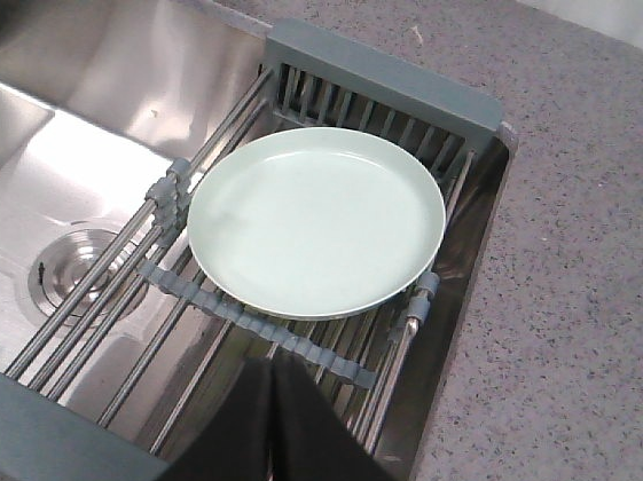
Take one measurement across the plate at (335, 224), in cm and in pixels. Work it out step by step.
Physical size: about 17.7 cm
Edges: (188, 224), (444, 224)
Apparent size = 444 - 188 = 256 px
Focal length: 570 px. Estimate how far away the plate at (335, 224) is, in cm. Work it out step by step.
Distance from the camera = focal length * physical size / apparent size = 570 * 17.7 / 256 = 39.4 cm
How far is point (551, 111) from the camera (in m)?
0.45
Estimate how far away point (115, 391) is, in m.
0.38
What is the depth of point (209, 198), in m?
0.43
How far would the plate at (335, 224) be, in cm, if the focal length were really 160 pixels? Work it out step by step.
Distance from the camera = focal length * physical size / apparent size = 160 * 17.7 / 256 = 11.1 cm
